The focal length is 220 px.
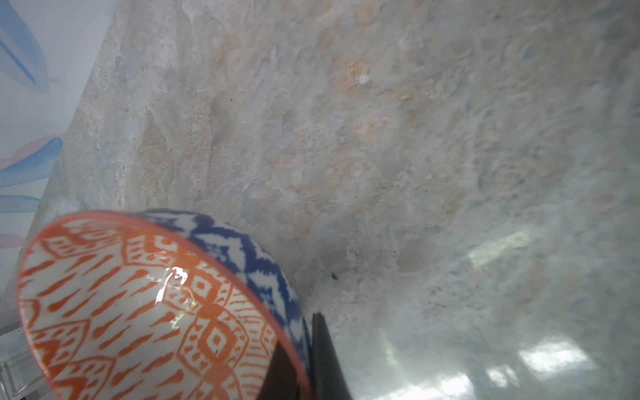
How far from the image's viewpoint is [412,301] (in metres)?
0.096

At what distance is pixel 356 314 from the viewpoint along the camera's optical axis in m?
0.108

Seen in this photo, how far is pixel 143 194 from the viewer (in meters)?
0.163

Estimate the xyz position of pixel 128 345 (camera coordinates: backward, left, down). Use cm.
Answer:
(-11.1, 8.6, 6.7)

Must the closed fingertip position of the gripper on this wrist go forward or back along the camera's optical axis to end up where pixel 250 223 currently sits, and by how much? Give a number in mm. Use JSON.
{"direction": "forward", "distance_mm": 32}

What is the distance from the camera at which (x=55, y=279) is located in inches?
3.63

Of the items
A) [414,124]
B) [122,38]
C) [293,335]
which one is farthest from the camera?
[122,38]

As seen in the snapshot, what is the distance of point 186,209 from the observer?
0.479 ft

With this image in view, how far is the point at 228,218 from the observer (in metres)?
0.133

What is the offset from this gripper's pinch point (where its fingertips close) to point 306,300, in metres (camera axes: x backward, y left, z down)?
(-0.023, -0.003, -0.001)

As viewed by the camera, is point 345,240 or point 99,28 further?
point 99,28

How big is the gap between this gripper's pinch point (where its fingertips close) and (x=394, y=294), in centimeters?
4.4

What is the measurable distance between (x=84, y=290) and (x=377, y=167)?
13.9 centimetres

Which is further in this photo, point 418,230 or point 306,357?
point 418,230

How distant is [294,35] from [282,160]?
54 mm

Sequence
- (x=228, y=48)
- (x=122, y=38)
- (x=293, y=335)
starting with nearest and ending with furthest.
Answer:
(x=293, y=335)
(x=228, y=48)
(x=122, y=38)

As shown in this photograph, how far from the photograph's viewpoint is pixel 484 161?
8.1 centimetres

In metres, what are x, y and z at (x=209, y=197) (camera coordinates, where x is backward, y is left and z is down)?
(-0.137, 0.057, -0.001)

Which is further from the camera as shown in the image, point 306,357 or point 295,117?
point 295,117

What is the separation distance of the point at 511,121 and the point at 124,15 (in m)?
0.223

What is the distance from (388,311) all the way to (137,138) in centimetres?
18.7

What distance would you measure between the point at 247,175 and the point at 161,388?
0.108 metres

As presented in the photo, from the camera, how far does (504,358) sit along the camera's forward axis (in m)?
0.085

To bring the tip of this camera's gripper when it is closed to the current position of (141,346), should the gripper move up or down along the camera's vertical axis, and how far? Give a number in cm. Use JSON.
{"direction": "down", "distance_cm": 1.9}

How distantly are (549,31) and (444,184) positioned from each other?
5.2 centimetres

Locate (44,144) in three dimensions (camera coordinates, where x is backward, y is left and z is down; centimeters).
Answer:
(-20.4, 23.5, -4.8)

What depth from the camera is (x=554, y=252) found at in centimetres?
7.6
